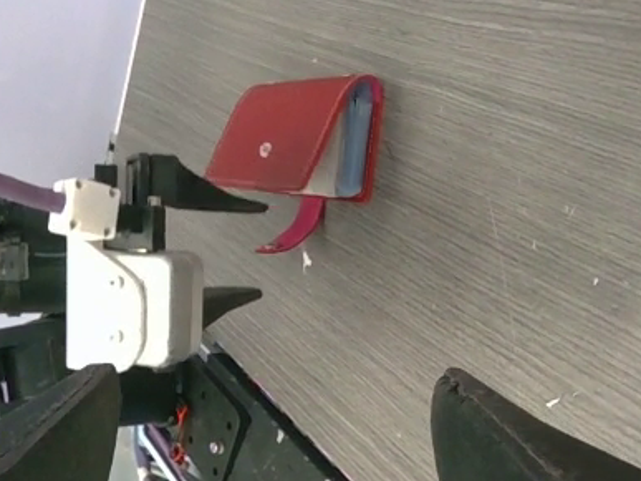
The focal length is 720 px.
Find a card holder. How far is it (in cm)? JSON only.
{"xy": [295, 136], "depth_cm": 39.8}
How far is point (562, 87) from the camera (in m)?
0.319
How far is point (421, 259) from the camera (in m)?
0.384
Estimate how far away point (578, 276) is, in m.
0.311
